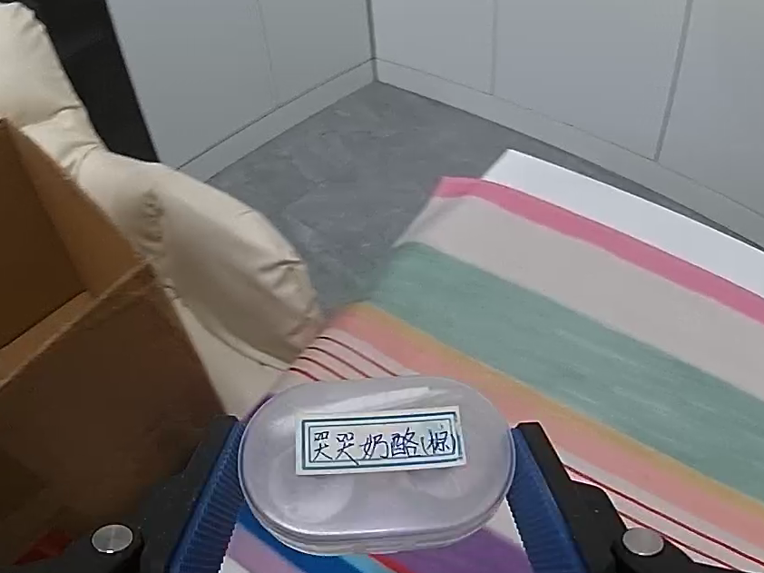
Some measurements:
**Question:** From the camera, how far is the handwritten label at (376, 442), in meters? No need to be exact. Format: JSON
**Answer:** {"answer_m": 0.11}

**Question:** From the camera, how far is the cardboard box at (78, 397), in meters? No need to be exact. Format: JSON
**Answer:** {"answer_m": 0.27}

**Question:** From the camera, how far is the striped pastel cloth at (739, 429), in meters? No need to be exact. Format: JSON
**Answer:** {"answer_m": 0.34}

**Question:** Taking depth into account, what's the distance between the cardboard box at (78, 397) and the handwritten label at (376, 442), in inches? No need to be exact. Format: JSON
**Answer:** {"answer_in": 9}

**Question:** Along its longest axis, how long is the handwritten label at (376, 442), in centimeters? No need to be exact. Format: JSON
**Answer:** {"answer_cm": 4}

